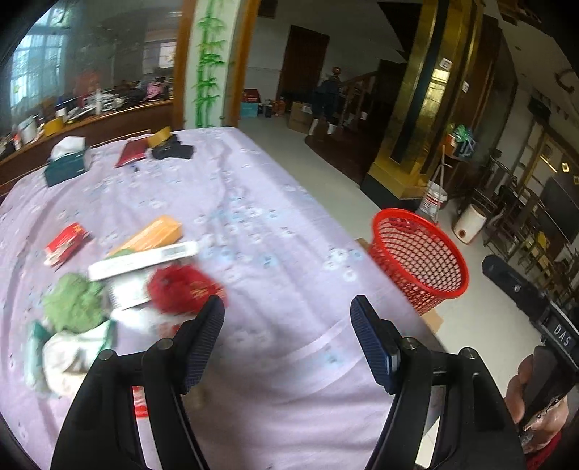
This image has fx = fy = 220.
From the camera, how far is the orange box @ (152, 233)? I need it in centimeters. The distance between the lens and the orange box @ (152, 233) is 24.9 cm.
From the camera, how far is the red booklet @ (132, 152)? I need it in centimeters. The distance between the lens and the red booklet @ (132, 152) is 43.9 cm.
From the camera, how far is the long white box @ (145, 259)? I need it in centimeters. The distance between the lens and the long white box @ (145, 259) is 16.9 cm.
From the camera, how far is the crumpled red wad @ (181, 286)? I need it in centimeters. The distance between the lens and the crumpled red wad @ (181, 286) is 17.8 cm.
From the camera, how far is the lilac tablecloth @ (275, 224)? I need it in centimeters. The distance between the lens and the lilac tablecloth @ (275, 224) is 33.9 cm.
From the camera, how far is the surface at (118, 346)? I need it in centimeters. The distance between the lens and the surface at (118, 346) is 16.0 cm.
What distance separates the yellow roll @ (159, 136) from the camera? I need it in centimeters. From the viewpoint of this photo, the yellow roll @ (159, 136) is 48.0 cm away.
